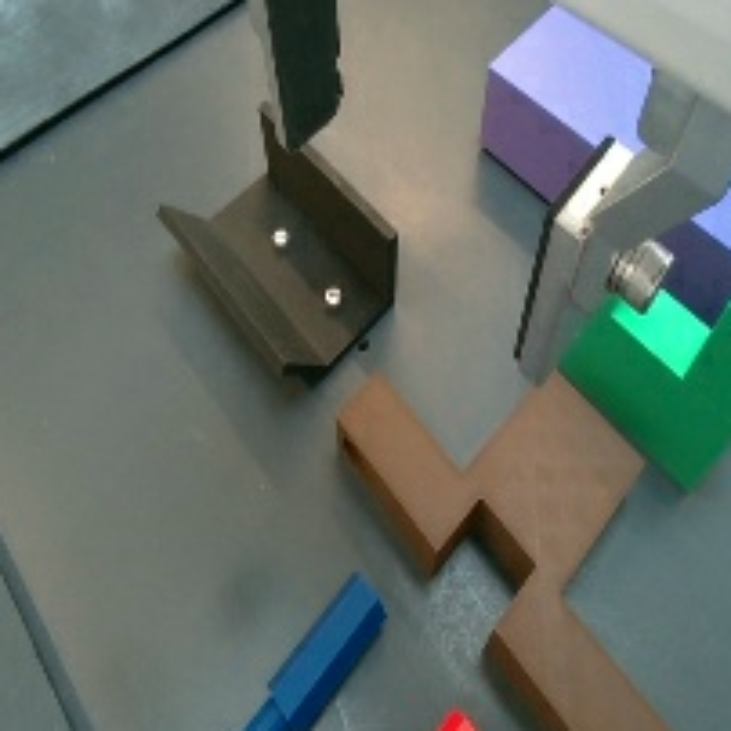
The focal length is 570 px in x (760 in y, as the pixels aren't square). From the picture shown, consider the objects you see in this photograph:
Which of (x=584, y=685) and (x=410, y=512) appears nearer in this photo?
(x=584, y=685)

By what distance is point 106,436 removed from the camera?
0.324 meters

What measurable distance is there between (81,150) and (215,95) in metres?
0.103

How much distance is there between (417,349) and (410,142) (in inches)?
5.37

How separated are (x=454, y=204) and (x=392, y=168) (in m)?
0.050

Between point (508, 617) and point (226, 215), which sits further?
point (226, 215)

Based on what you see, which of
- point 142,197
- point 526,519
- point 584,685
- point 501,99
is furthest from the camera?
point 142,197

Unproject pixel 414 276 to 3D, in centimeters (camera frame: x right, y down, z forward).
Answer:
(3.2, -4.3, 36.3)

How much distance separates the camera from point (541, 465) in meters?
0.275

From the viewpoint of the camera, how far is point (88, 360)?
34.4 centimetres

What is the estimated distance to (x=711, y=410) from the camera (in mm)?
260

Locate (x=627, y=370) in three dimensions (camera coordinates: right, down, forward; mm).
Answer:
(137, 2, 290)

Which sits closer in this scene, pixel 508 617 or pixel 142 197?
pixel 508 617

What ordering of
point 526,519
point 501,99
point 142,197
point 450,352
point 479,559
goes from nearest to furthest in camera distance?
point 526,519 < point 479,559 < point 450,352 < point 501,99 < point 142,197

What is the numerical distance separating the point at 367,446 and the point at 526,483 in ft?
0.258

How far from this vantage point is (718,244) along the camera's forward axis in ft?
0.982

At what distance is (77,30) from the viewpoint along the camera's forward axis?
1.417 ft

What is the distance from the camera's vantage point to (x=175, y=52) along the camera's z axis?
1.518ft

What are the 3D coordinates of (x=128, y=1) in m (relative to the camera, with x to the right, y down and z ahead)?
(-0.189, -0.218, 0.446)

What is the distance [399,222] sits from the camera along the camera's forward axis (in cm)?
38.2

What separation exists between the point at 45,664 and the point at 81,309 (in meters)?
0.159

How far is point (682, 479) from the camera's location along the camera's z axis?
0.297 m

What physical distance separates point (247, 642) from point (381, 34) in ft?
1.208
